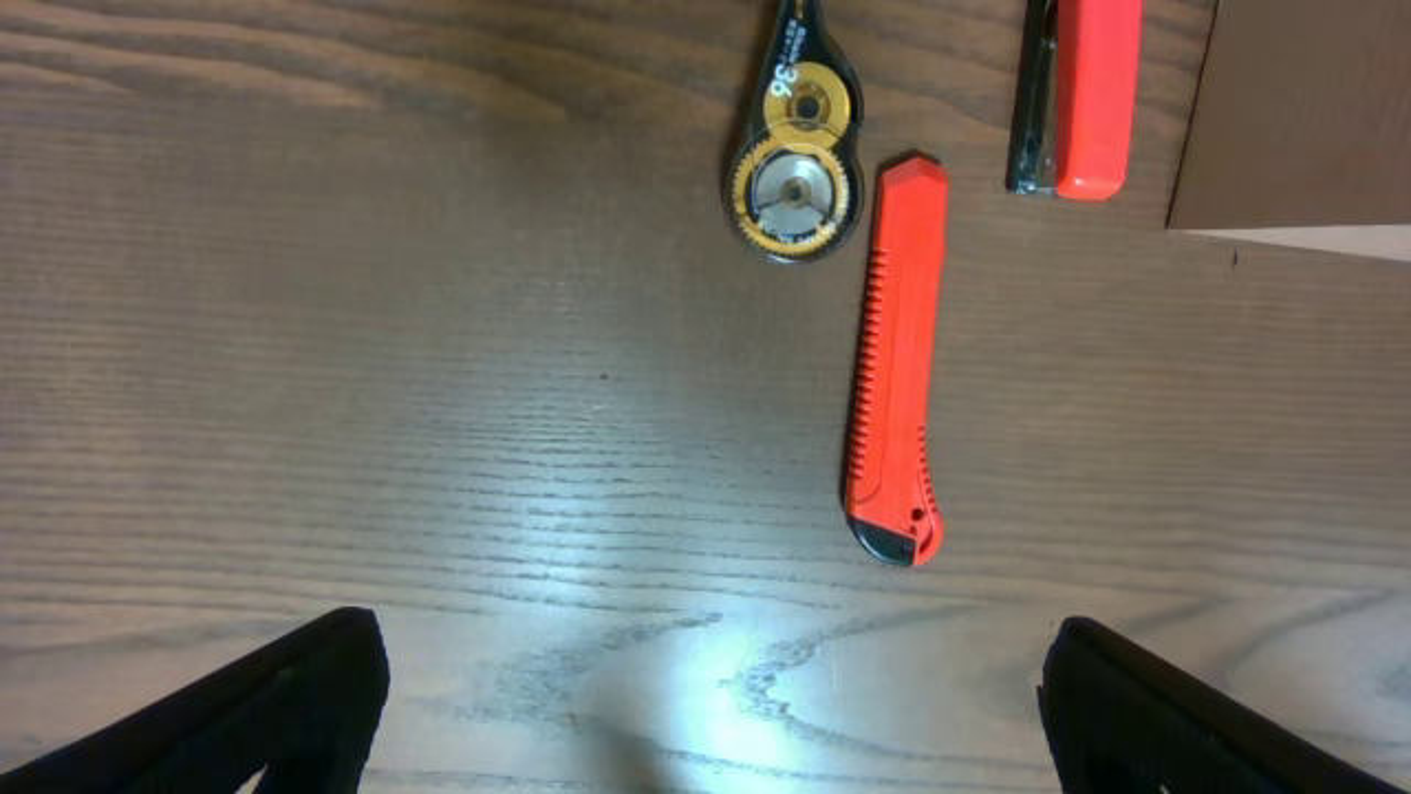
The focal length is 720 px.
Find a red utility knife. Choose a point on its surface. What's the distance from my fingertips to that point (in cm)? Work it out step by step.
Where the fingertips would meet: at (703, 652), depth ≈ 9.5 cm
Red utility knife: at (889, 503), depth ≈ 26.6 cm
Forward = object depth - fingertip depth = 26.6 - 9.5 = 17.1 cm
Right of the fingertips ≈ 6.7 cm
Down from the fingertips ≈ 0.5 cm
Distance = sqrt(forward^2 + right^2 + down^2) = sqrt(17.1^2 + 6.7^2 + 0.5^2) = 18.4 cm
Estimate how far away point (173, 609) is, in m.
0.26
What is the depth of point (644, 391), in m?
0.26
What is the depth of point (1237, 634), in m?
0.32
